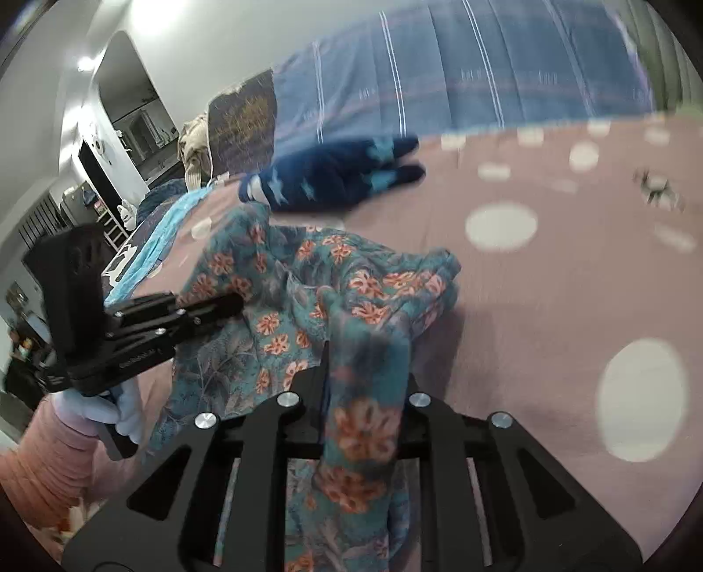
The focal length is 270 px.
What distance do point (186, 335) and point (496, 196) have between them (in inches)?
12.25

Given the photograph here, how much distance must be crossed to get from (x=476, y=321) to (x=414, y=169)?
0.299 meters

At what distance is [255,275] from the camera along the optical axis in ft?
0.630

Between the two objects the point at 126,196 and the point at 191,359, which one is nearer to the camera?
the point at 191,359

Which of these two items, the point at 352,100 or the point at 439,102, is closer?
the point at 439,102

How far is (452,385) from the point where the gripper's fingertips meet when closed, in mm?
63

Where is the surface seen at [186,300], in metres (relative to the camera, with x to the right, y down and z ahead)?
(-0.123, 0.017, 0.175)

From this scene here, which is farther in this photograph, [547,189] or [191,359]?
[547,189]

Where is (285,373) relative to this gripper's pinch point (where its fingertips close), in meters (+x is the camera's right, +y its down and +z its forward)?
(-0.041, 0.021, 0.024)

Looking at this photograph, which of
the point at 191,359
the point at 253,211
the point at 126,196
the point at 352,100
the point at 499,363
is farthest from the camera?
the point at 126,196

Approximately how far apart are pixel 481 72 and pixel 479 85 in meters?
0.053

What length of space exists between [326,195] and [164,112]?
4.287 metres

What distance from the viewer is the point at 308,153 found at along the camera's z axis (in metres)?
0.325

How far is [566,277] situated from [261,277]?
0.224 m

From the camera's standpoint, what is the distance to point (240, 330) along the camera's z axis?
0.613ft

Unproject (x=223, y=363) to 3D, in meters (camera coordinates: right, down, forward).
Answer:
(-0.093, 0.062, 0.175)

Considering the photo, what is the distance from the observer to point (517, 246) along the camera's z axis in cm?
19.0

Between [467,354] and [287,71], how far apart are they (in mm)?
1252

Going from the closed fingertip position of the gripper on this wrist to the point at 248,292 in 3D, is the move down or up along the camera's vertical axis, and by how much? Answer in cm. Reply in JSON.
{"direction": "up", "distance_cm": 2.6}

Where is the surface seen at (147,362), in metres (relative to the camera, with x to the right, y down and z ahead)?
(-0.120, 0.049, 0.120)

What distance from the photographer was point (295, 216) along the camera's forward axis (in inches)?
15.45

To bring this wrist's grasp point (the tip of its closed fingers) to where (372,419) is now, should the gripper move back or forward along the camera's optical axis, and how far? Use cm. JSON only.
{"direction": "back", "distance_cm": 6.1}

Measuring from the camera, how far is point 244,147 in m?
1.087

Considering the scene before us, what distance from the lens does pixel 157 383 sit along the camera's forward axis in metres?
0.235

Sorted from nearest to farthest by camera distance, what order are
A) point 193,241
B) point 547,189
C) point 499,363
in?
1. point 499,363
2. point 547,189
3. point 193,241

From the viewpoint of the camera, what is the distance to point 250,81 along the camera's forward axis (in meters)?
0.981

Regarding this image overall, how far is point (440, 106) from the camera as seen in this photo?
65.7 centimetres
